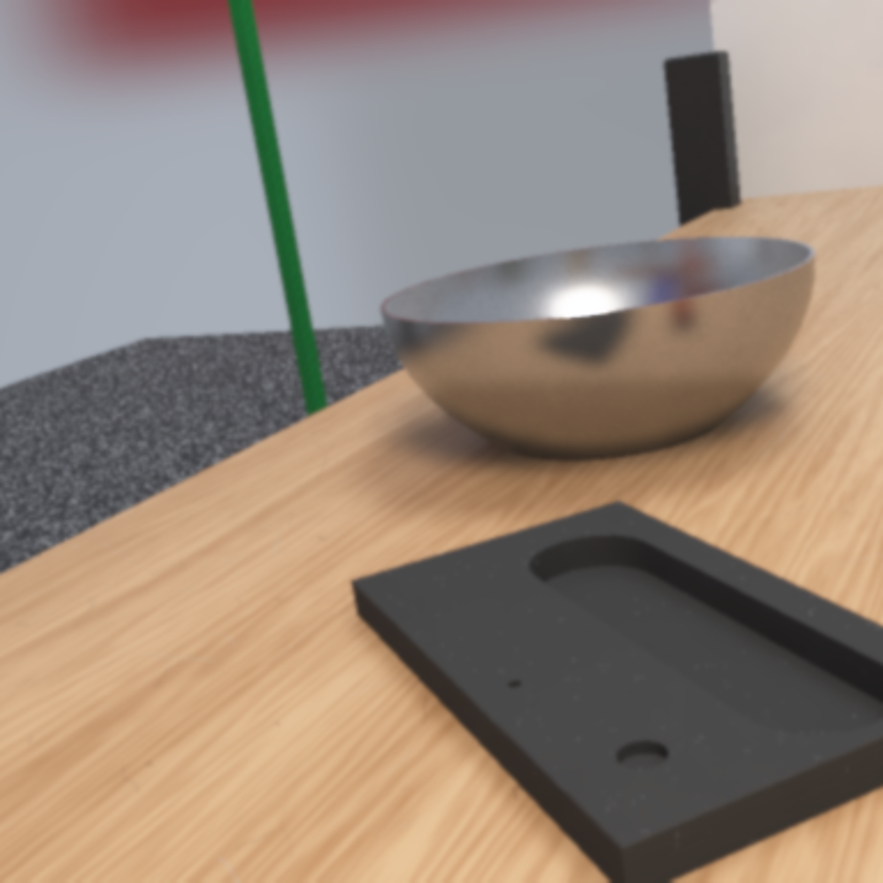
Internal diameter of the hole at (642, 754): 1.3 centimetres
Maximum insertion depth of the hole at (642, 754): 0.4 centimetres
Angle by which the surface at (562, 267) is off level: 83 deg
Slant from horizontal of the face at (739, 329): 75 deg
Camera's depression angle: 15 deg
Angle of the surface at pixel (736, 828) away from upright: 0 deg
